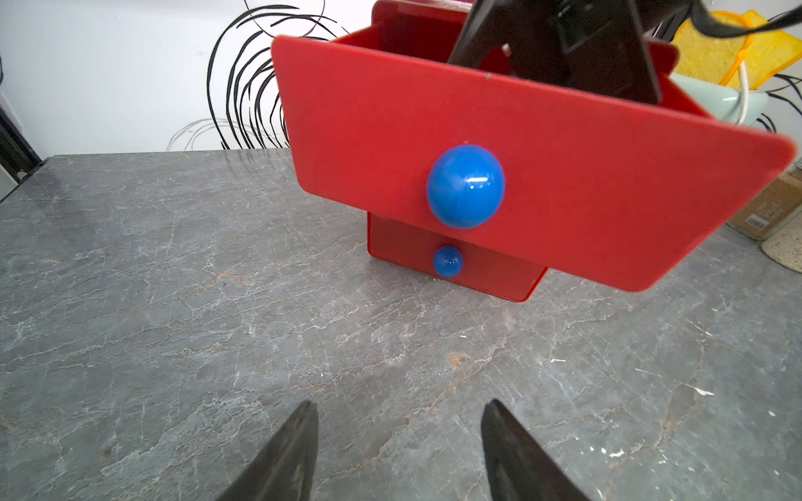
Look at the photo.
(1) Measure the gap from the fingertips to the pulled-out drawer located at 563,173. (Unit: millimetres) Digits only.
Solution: 100
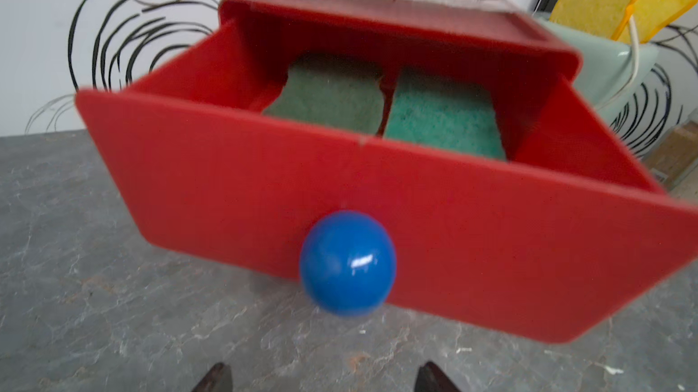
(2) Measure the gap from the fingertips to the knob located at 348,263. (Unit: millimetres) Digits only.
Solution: 36
